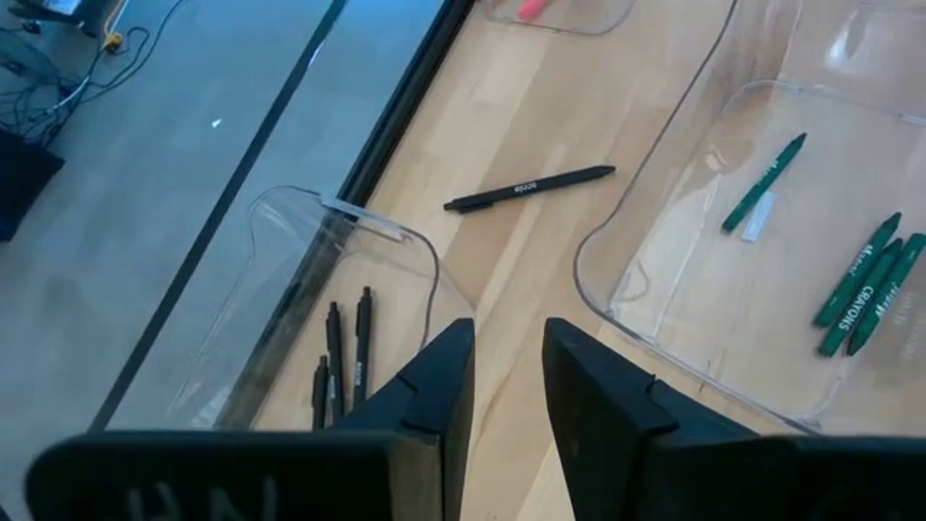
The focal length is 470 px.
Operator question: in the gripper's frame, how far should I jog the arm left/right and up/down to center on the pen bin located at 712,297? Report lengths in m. Shift 0.160 metres to the right and 0.076 metres down.
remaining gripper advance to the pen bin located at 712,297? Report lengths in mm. 202 millimetres along the approach axis.
